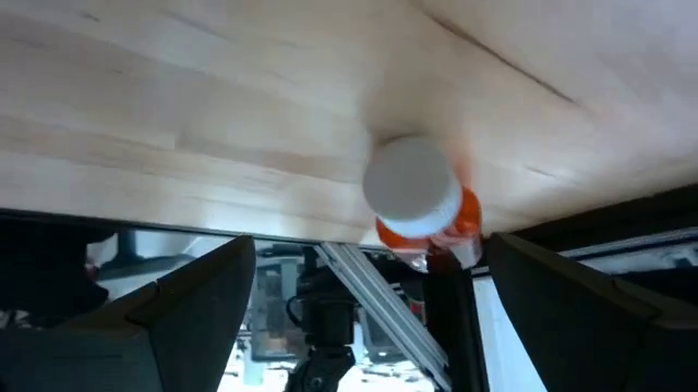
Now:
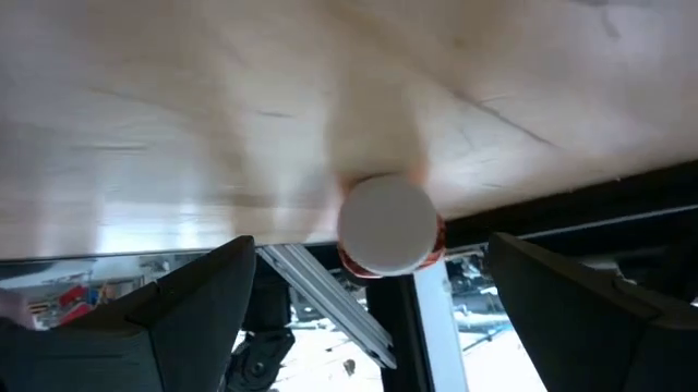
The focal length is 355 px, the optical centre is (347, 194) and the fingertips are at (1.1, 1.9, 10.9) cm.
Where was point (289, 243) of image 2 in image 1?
[345, 242]
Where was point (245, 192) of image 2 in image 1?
[297, 151]
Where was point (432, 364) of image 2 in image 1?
[490, 389]
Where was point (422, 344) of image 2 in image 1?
[481, 366]
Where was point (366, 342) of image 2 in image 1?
[420, 357]
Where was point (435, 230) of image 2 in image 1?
[456, 201]
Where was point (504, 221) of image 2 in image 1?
[571, 230]
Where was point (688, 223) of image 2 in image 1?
out of view
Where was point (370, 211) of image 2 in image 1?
[395, 169]
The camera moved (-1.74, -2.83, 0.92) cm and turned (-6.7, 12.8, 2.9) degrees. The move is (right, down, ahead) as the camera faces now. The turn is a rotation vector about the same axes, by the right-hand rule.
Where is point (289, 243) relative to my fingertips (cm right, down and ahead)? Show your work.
Match in image 1: (345, 242)
Lens distortion: small
With the camera's turn undone = (345, 242) rotated by (6.7, -12.8, -2.9) degrees = (266, 203)
Disparity in y = 203 - 243 = -40 px
Pixels from centre = 203 - 194 = 9 px
Depth = (focal length × move down - pixels from centre × move ahead) / disparity = (355 × (-2.83) - 9 × 0.92) / (-40) = (-1004.65 - 8.28) / (-40) = -1012.93 / (-40) = 25.3 cm
Right of the camera = (x - centre x) × depth / focal length = (289 - 347) × 25.3 / 355 = -4.1 cm
Down from the camera = (y - centre y) × depth / focal length = (243 - 194) × 25.3 / 355 = 3.5 cm
Offset = (right, down, depth) - fingertips = (-4.1, 3.5, 25.3) - (1.1, 1.9, 10.9) = (-5.2, 1.6, 14.4) cm
Between the fingers? no
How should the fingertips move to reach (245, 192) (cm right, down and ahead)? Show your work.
Match in image 1: (297, 151)
Lens distortion: small
With the camera's turn undone = (297, 151) rotated by (6.7, -12.8, -2.9) degrees = (206, 109)
Disparity in y = 109 - 192 = -83 px
Pixels from centre = 109 - 194 = -85 px
Depth = (focal length × move down - pixels from centre × move ahead) / disparity = (355 × (-2.83) - (-85) × 0.92) / (-83) = (-1004.65 - (-78.2)) / (-83) = -926.45 / (-83) = 11.2 cm
Right of the camera = (x - centre x) × depth / focal length = (245 - 347) × 11.2 / 355 = -3.2 cm
Down from the camera = (y - centre y) × depth / focal length = (192 - 194) × 11.2 / 355 = -0.1 cm
Offset = (right, down, depth) - fingertips = (-3.2, -0.1, 11.2) - (1.1, 1.9, 10.9) = (-4.3, -2.0, 0.3) cm
Between the fingers? maybe
